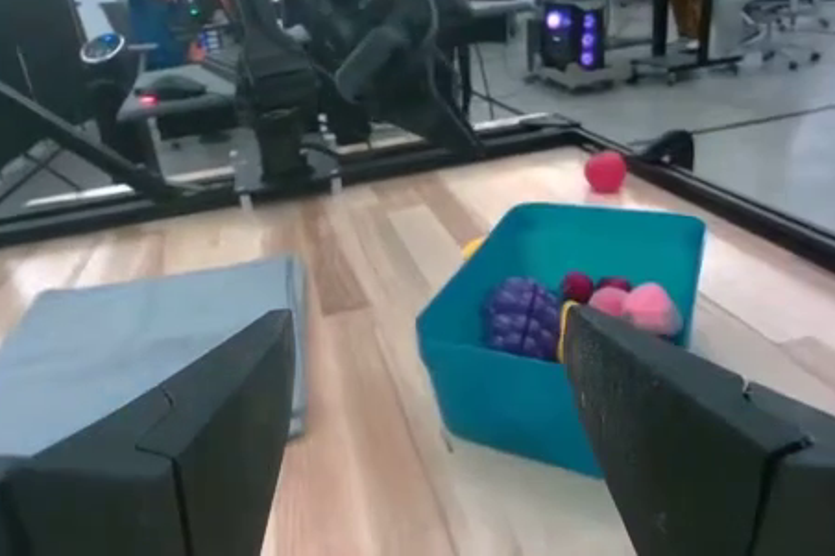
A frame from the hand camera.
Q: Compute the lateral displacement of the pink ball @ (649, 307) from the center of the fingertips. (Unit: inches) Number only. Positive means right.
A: 5.9
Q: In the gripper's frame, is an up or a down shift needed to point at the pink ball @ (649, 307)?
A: down
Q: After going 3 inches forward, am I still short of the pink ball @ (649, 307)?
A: yep
